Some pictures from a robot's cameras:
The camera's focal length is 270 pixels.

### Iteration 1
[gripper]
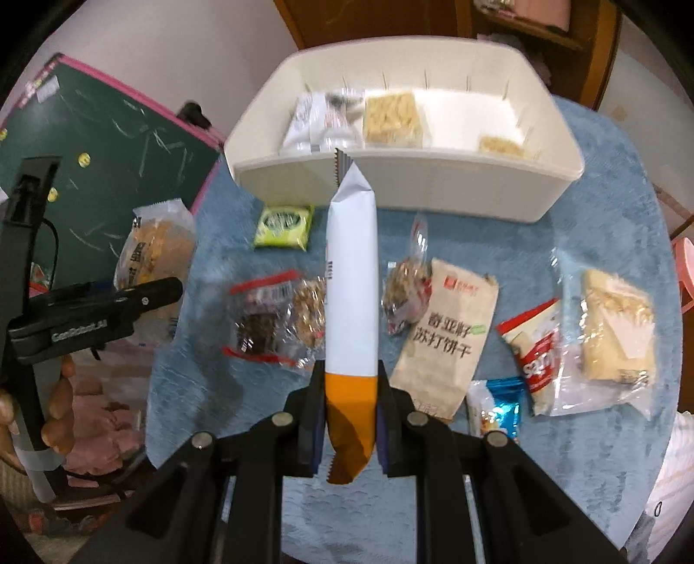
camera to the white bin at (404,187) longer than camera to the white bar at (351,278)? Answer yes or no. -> Yes.
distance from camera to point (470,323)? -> 0.187 meters.

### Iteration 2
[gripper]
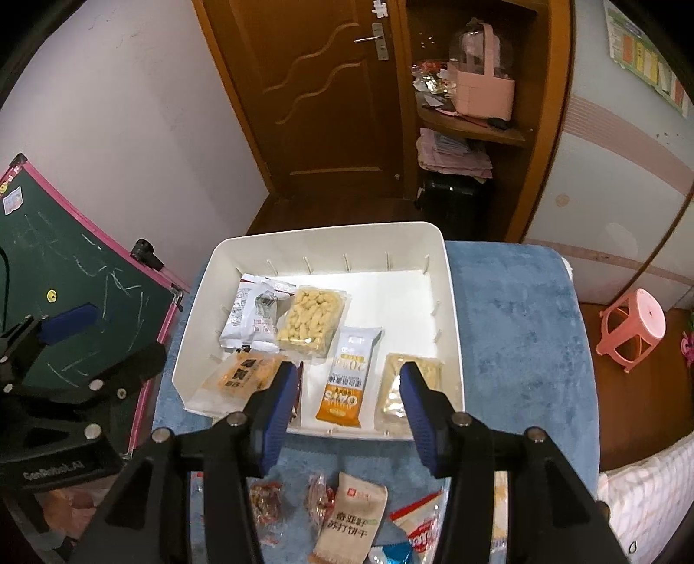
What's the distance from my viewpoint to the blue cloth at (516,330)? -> 0.308 meters.
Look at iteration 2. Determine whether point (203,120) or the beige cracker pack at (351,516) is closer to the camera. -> The beige cracker pack at (351,516).
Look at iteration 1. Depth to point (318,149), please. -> 0.274 meters.
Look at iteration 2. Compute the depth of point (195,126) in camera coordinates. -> 0.868 meters.
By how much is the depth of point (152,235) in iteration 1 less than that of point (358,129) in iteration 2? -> 0.995 meters.
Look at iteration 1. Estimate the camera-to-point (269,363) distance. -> 0.236 meters.
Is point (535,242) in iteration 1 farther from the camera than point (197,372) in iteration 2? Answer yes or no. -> No.
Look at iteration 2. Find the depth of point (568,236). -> 0.672 meters.
